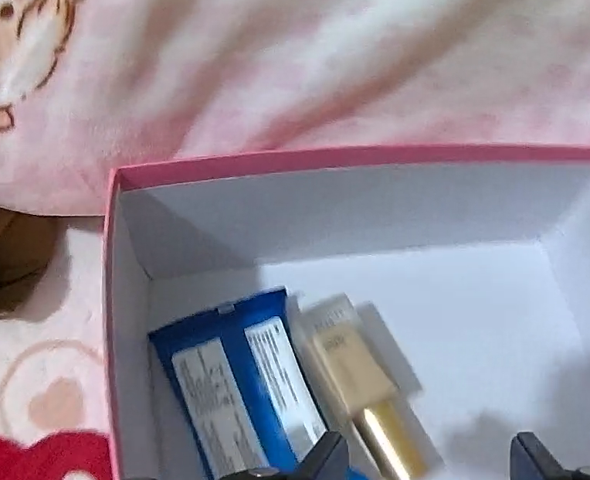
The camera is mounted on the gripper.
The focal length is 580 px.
sensor-to-point at (209, 307) distance: 34 centimetres
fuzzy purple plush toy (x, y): not found
more distant of the point at (537, 376) / the point at (123, 382): the point at (537, 376)
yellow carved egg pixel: no yellow carved egg visible
blue pack pixel: (237, 387)
